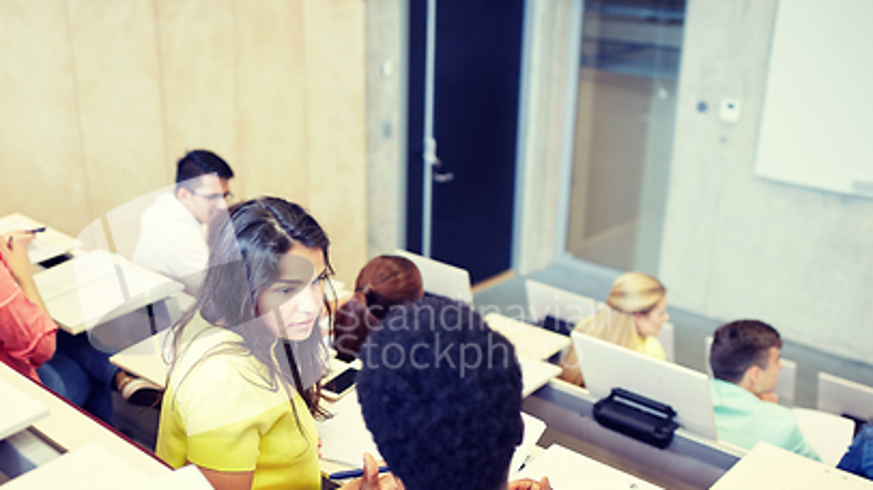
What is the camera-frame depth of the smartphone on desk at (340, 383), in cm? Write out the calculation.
Edge pixels: (325, 393), (359, 370)
Physical size parallel to the image plane ~ 11.1 cm
Size in the image = sqrt((359 - 325)**2 + (393 - 370)**2) = 41 px
Focal length ~ 800 px
Distance from the camera = focal length * physical size / size in the image = 800 * 11.1 / 41 = 216.6 cm
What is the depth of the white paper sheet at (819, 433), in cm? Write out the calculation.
Edge pixels: (797, 423), (855, 423)
Physical size parallel to the image plane ~ 19.2 cm
Size in the image = 855 - 797 = 58 px
Distance from the camera = focal length * physical size / size in the image = 800 * 19.2 / 58 = 264.8 cm
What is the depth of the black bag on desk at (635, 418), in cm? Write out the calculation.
Edge pixels: (593, 404), (674, 434)
Physical size parallel to the image plane ~ 26.2 cm
Size in the image = sqrt((674 - 593)**2 + (434 - 404)**2) = 86 px
Distance from the camera = focal length * physical size / size in the image = 800 * 26.2 / 86 = 243.7 cm
